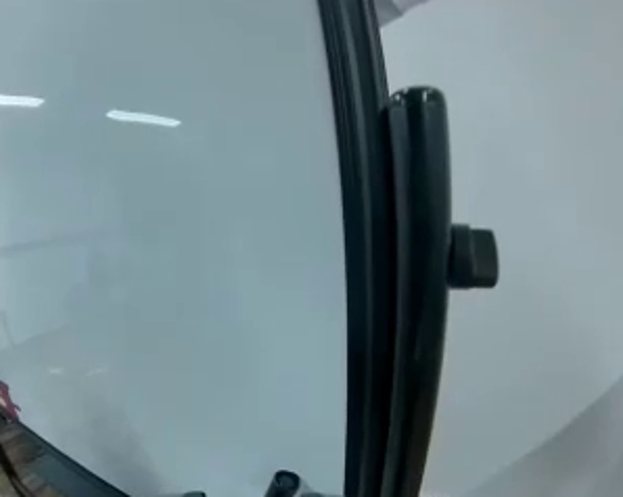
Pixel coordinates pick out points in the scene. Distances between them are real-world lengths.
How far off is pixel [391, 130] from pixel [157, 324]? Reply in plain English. The distance from pixel [157, 324] to pixel [391, 130] is 172 mm.
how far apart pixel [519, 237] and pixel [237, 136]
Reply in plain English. The distance of pixel [519, 237] from pixel [237, 136] is about 766 mm.
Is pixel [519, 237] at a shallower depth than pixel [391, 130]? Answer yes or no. no
